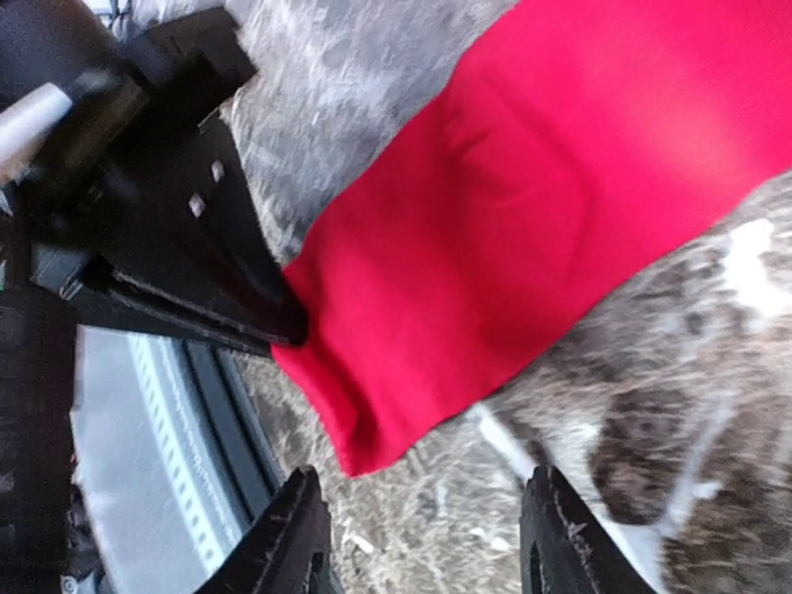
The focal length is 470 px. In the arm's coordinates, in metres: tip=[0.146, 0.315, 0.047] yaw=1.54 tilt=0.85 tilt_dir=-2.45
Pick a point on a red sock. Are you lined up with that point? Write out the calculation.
Red sock: pixel (596, 130)
Spot straight below the gripper: (526, 446)
Error right in the picture ≈ 0.021 m
Error up in the picture ≈ 0.076 m
Picture right, in the arm's axes = (cos(yaw), sin(yaw)) = (cos(1.54), sin(1.54)) = (0.031, 1.000)
Picture up, in the arm's axes = (-sin(yaw), cos(yaw)) = (-1.000, 0.031)
Move = error right * picture right + error up * picture up = 0.021 * (0.031, 1.000) + 0.076 * (-1.000, 0.031) = (-0.075, 0.023) m
Goal = tip + move = (0.146, 0.315) + (-0.075, 0.023) = (0.071, 0.338) m
Length of the move = sqrt((-0.075)^2 + 0.023^2) = 0.078 m
Lined up (within 0.02 m)? 0.078 >= 0.02, so no
